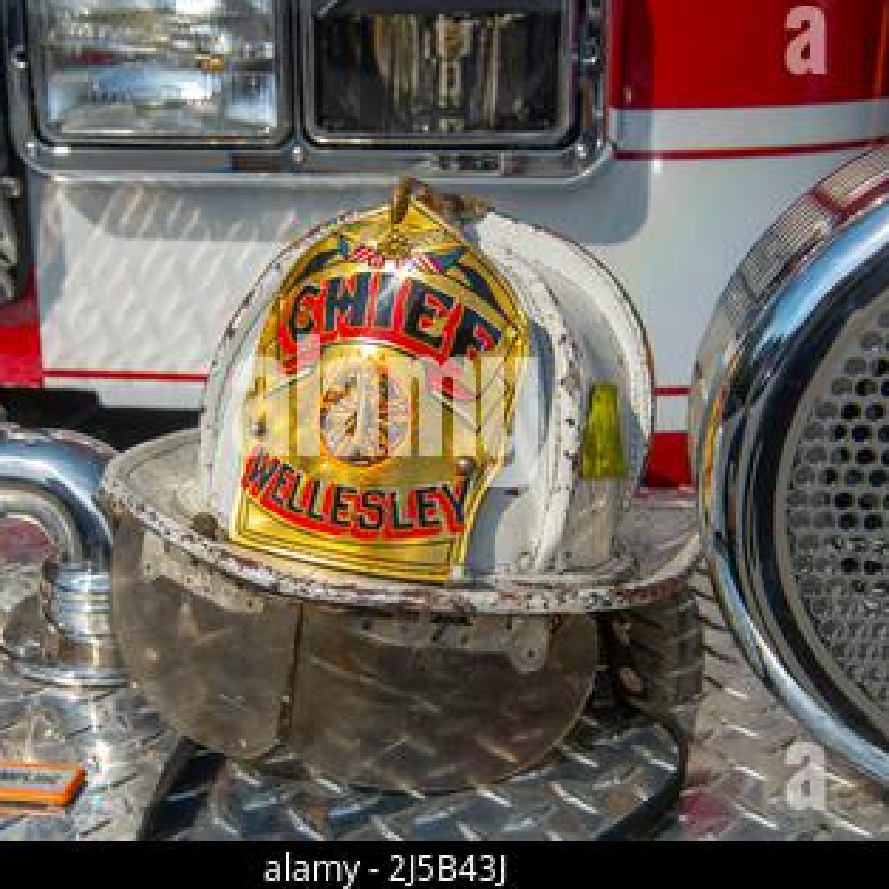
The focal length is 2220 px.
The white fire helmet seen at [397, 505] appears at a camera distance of 41.3 in.
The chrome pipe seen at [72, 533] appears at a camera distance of 46.6 in.
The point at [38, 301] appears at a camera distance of 52.1 in.
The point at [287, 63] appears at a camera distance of 48.6 in.
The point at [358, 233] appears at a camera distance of 42.8 in.
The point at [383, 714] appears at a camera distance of 43.0 in.
